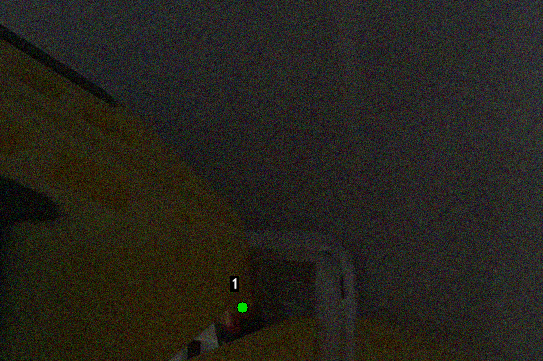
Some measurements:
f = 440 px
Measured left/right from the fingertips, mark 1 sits 1.9 centimeters to the left.
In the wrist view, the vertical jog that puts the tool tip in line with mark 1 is 1.0 centimeters up.
